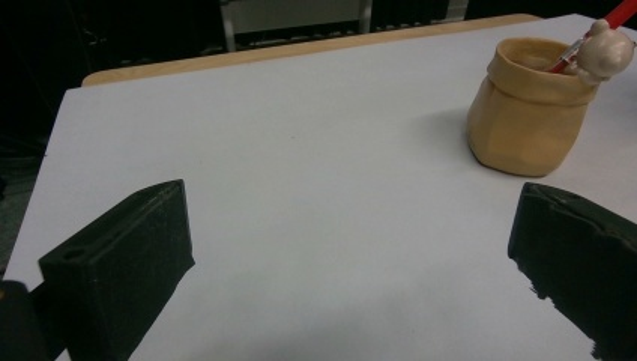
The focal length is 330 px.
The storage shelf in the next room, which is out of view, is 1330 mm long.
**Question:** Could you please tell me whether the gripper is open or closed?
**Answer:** The gripper is open, with a wide gap between its two fingers.

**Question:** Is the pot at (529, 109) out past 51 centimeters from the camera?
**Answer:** nope

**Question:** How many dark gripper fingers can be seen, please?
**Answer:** Two fingers

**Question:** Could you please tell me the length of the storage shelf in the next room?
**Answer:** 1330 mm

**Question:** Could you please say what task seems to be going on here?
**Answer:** It isn't clear, but the gripper may be about to reach for something on the white surface.

